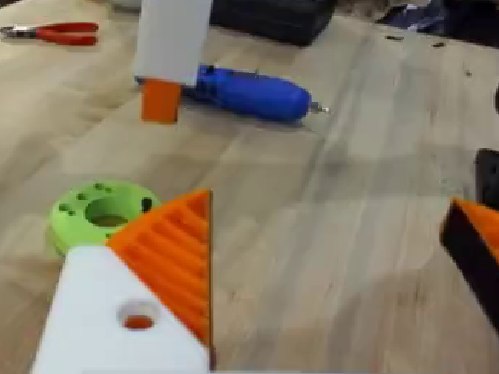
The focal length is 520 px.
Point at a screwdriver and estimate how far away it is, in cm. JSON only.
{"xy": [245, 91], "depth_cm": 57.5}
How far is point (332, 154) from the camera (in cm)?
55.0
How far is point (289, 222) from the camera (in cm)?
45.2
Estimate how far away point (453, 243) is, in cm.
18.4
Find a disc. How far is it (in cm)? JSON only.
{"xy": [101, 216], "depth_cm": 42.6}
